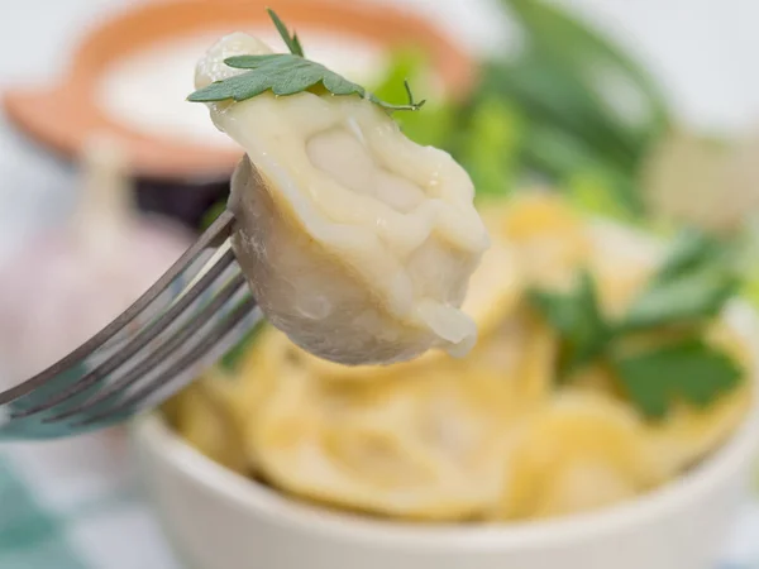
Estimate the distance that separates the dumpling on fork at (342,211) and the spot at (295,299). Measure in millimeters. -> Roughly 12 millimeters.
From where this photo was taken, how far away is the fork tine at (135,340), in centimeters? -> Roughly 17.5 centimeters.
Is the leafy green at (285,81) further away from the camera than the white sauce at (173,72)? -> No.
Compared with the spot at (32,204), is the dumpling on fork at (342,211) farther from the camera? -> No.
